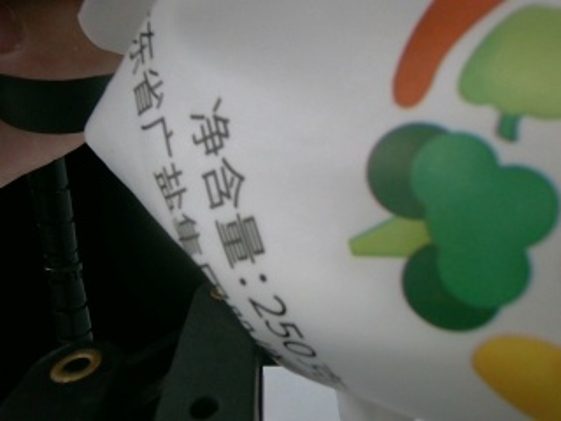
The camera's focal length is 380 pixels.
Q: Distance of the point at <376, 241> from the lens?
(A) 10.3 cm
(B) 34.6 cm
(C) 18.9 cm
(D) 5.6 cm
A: (D)
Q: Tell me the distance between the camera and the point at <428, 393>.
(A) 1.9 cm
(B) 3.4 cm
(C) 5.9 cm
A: (C)
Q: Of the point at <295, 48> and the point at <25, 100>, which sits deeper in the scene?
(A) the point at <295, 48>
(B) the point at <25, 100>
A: (B)
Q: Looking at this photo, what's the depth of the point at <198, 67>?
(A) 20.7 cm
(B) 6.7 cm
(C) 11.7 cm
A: (B)
